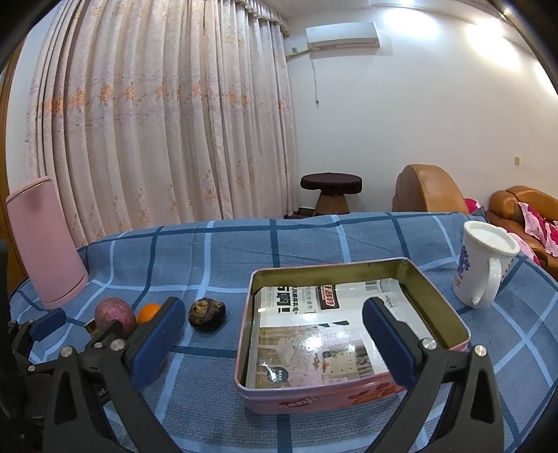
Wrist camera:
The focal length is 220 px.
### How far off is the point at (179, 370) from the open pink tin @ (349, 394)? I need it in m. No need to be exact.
0.16 m

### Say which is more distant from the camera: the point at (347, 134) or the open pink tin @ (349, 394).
the point at (347, 134)

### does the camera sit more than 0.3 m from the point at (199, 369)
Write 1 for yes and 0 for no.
0

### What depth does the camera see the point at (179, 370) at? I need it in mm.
166 mm

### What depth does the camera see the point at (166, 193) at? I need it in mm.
1114 mm

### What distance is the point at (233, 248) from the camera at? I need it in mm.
323 mm

